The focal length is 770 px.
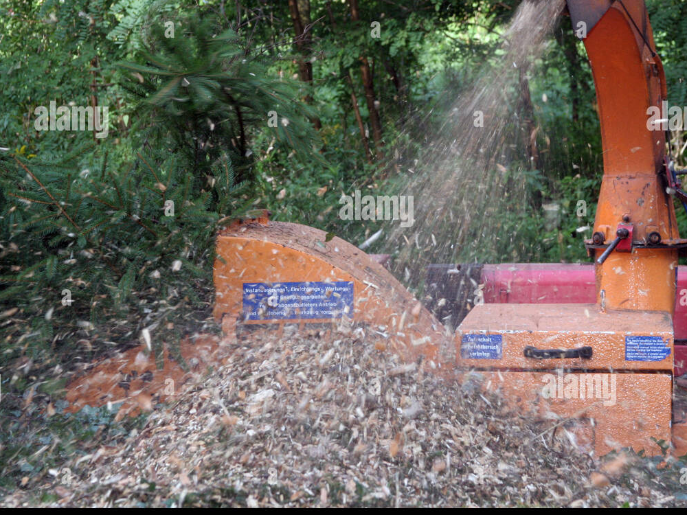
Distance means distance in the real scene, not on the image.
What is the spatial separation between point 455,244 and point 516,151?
3.03 metres

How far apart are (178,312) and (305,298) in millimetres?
736

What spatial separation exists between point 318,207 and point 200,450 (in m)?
5.40

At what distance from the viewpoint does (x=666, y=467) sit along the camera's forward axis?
153 inches

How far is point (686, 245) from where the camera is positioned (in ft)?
14.3

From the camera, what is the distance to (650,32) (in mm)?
4393

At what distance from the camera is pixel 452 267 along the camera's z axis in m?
5.72

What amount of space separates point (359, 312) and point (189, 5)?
5574 mm

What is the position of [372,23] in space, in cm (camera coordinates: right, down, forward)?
(37, -300, 981)

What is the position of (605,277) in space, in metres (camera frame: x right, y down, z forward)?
(1.54, 0.12, 4.48)

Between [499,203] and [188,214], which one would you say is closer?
[188,214]

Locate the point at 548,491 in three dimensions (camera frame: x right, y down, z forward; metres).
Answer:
(0.96, 1.10, 3.62)

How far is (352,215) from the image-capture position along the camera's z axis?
336 inches

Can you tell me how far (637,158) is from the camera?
14.2 feet

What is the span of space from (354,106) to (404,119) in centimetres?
73

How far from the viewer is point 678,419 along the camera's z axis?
4214mm

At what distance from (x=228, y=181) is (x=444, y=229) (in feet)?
12.3

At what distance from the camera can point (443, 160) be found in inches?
326

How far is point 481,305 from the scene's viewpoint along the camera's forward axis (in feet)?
15.8

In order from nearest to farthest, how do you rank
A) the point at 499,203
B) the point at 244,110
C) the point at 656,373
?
the point at 656,373 < the point at 244,110 < the point at 499,203

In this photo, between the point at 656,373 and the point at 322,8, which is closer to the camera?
the point at 656,373
